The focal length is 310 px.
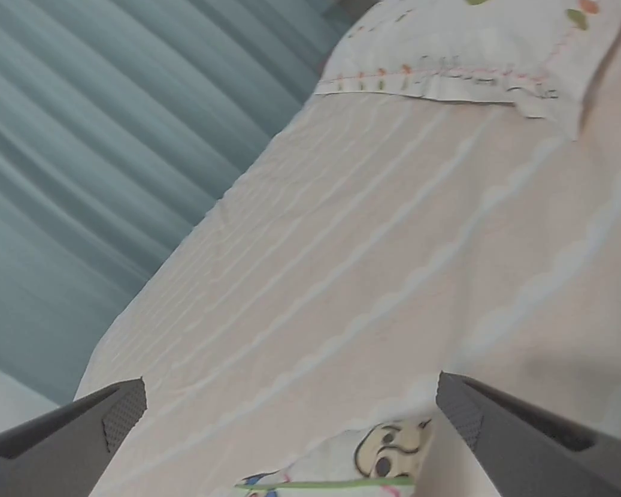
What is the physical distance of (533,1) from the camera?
0.180 metres

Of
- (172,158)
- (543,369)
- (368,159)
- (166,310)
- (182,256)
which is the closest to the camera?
(543,369)

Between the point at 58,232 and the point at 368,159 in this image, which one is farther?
the point at 58,232

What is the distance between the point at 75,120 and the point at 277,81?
0.930m

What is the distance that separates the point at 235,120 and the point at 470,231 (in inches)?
49.39

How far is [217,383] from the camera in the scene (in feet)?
1.115

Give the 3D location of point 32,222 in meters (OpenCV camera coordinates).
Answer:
(-1.433, -0.116, 1.223)

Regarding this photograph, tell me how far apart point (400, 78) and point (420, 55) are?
8.3 centimetres

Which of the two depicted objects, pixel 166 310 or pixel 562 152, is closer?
pixel 562 152

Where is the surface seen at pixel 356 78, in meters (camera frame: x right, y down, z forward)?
(0.100, -0.346, 0.582)

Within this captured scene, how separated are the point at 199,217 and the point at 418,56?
1.285 metres

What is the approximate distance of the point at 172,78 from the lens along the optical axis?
1.106 m

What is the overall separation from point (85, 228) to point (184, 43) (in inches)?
39.55

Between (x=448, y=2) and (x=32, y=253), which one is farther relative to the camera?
(x=32, y=253)

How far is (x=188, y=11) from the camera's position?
0.994 m

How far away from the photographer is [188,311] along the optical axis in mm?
570

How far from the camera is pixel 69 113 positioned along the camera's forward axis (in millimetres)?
1054

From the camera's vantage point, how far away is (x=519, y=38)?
0.619 feet

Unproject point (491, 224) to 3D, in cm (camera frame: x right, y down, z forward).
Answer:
(12.8, -1.5, 20.1)

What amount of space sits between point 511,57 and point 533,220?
13.6cm

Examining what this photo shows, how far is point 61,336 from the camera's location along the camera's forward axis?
159.6 centimetres

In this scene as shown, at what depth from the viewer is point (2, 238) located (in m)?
1.212

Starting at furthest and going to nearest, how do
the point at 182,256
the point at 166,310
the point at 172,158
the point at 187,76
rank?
the point at 172,158, the point at 187,76, the point at 182,256, the point at 166,310
